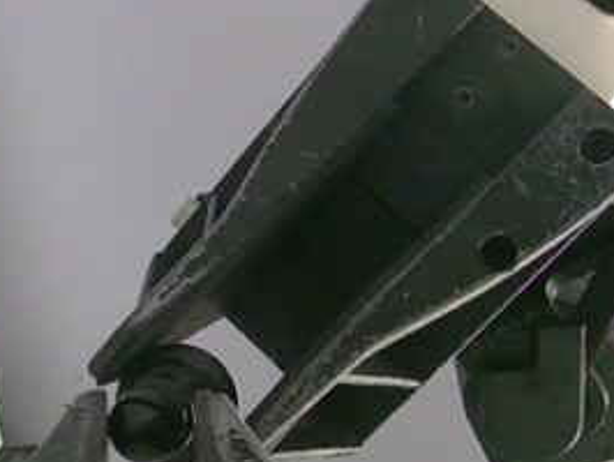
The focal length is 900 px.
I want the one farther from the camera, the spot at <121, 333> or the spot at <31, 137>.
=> The spot at <31, 137>.
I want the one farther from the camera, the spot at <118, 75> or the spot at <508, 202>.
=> The spot at <118, 75>.
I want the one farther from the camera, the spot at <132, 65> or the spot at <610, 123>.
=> The spot at <132, 65>.
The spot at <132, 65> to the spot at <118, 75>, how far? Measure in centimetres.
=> About 1.3 centimetres.
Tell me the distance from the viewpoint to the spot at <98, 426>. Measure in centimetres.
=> About 12.2 centimetres.
